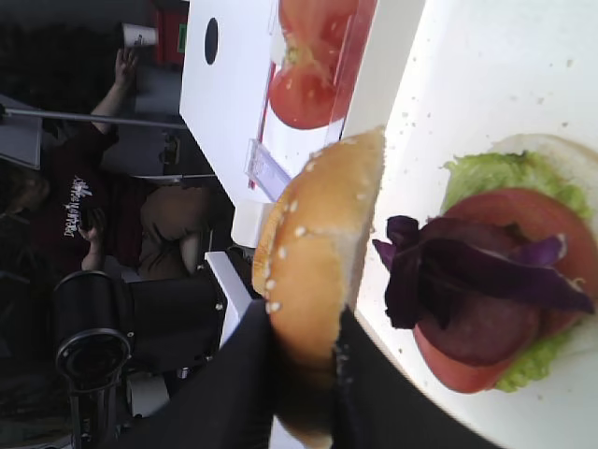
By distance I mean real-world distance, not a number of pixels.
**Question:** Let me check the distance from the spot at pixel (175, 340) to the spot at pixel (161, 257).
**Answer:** Best guess: 1462 millimeters.

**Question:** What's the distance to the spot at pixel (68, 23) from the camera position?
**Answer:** I'd say 2601 millimeters.

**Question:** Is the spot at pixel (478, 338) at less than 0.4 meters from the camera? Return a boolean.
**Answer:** True

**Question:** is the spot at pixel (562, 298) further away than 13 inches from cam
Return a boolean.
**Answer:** False

